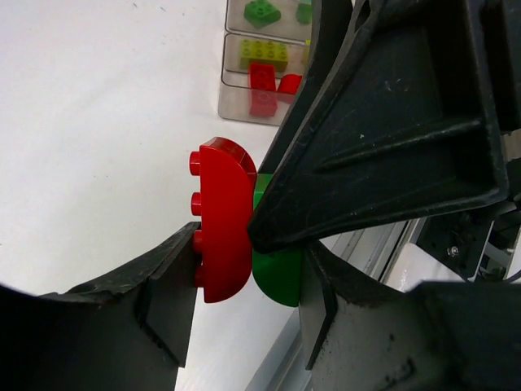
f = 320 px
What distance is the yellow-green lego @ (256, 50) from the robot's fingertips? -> approx. 329 mm
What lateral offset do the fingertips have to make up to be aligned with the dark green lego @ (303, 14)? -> right: 65 mm
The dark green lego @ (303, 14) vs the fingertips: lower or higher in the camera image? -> higher
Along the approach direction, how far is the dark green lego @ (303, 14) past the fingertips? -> approx. 427 mm
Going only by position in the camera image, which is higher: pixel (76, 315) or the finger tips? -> the finger tips
